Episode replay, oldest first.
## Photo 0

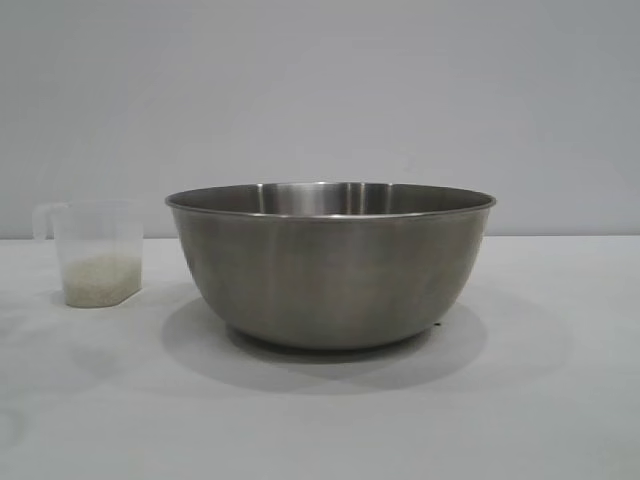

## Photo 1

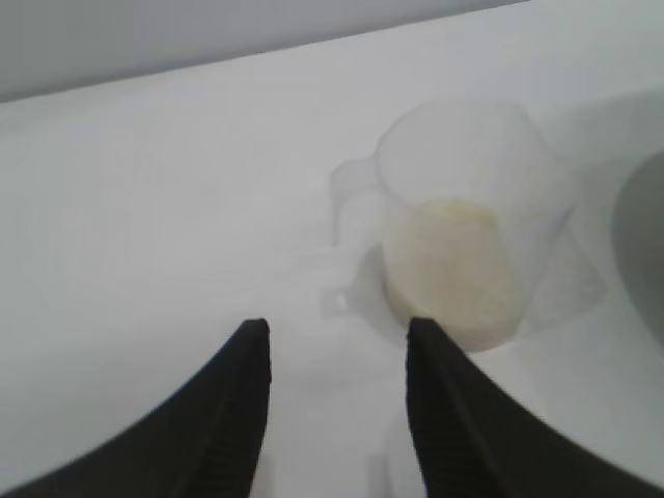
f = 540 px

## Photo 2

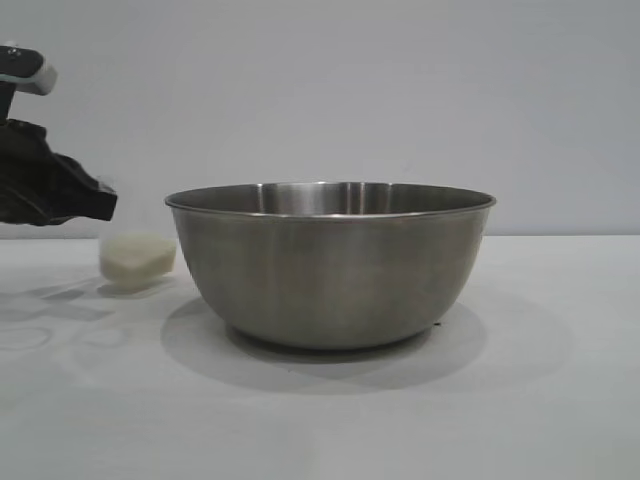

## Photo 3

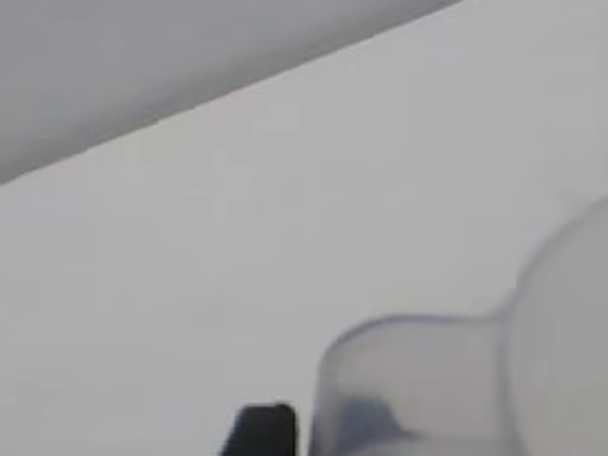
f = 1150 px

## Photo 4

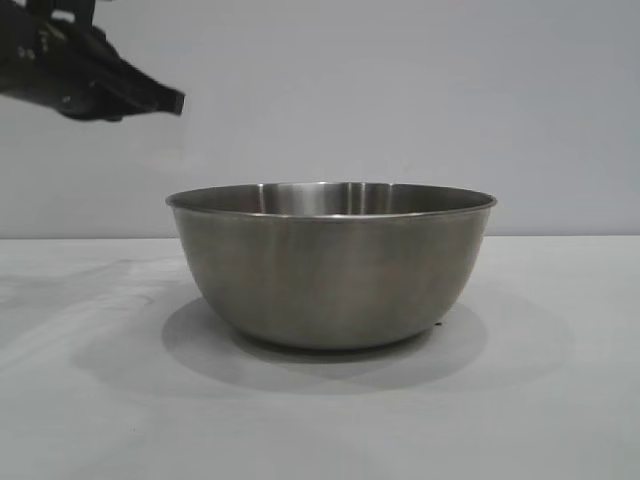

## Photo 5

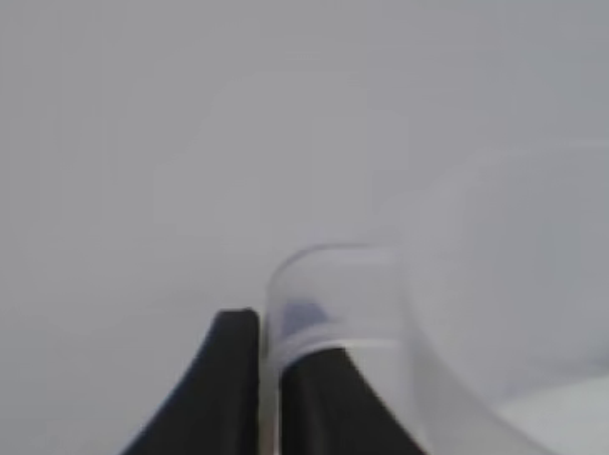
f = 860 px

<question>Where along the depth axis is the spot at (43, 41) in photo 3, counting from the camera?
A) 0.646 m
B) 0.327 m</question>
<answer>B</answer>
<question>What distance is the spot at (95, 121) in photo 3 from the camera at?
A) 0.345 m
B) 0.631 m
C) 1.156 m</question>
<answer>A</answer>
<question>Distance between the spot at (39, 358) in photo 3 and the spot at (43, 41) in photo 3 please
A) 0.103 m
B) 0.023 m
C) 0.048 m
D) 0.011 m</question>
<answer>A</answer>
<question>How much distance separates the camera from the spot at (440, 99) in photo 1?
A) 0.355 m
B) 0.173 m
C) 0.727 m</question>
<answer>A</answer>
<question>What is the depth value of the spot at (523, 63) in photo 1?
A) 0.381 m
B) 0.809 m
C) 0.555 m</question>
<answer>A</answer>
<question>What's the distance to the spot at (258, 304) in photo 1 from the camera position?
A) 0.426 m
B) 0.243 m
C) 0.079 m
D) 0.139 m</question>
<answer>B</answer>
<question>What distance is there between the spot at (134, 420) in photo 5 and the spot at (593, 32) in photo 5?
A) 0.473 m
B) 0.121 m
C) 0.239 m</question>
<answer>C</answer>
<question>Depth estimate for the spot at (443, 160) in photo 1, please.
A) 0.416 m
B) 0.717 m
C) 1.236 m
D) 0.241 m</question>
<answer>D</answer>
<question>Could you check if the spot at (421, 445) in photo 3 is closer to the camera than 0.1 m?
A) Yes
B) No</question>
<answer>B</answer>
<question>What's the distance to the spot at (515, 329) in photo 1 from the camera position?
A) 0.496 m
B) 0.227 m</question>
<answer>B</answer>
